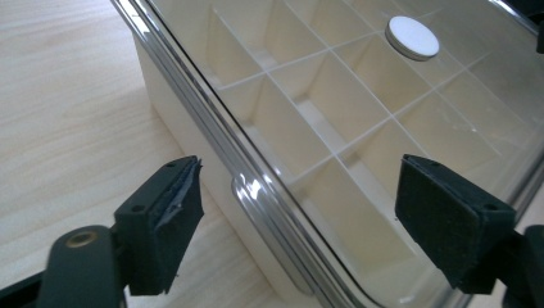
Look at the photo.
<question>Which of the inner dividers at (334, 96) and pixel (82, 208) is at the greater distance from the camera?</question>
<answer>the inner dividers at (334, 96)</answer>
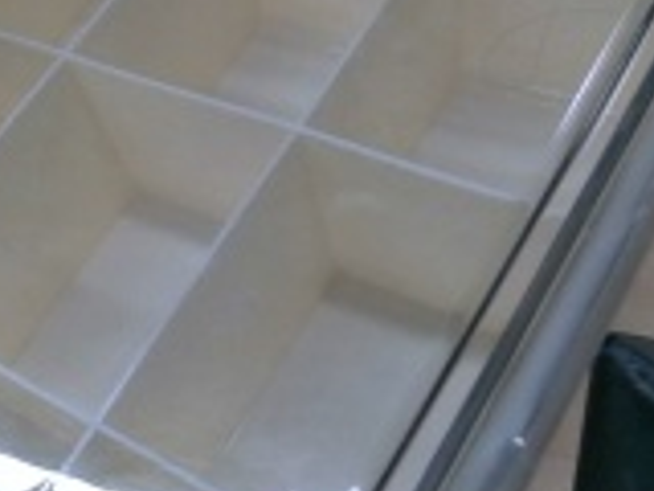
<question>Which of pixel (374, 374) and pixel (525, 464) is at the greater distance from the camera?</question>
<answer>pixel (374, 374)</answer>
